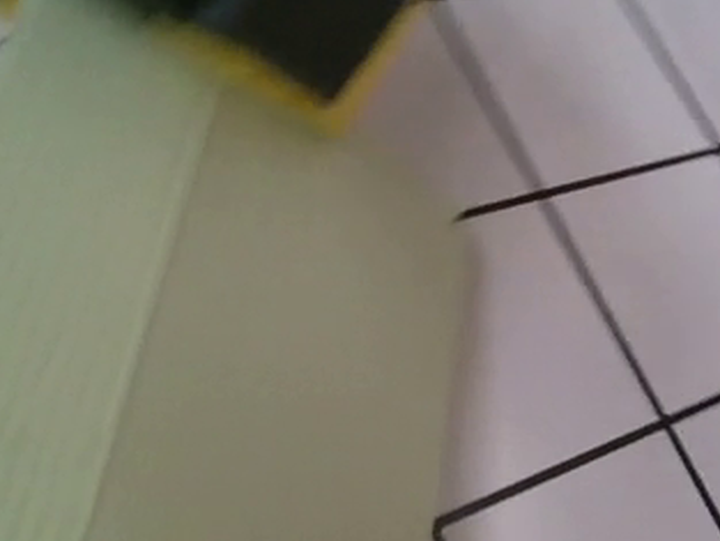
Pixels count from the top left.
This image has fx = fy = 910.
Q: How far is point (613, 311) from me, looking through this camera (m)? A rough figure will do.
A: 0.33
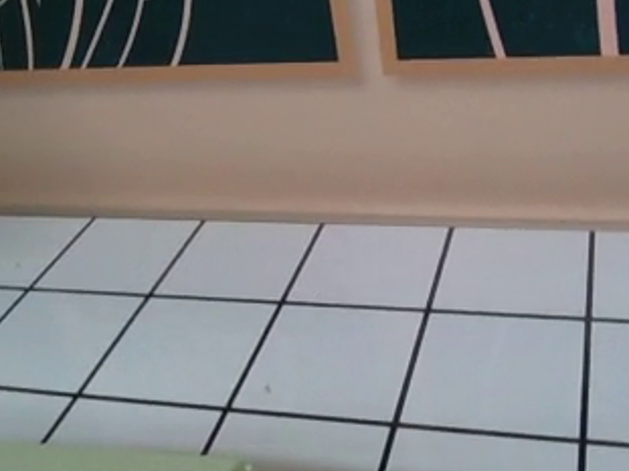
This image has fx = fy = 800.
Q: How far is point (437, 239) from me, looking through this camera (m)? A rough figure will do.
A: 0.57
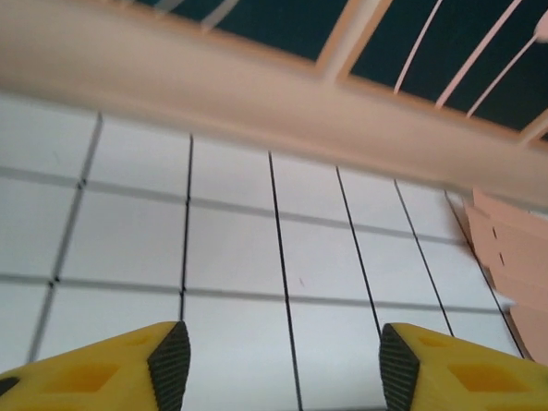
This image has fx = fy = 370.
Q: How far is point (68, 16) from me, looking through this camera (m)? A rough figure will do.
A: 0.35
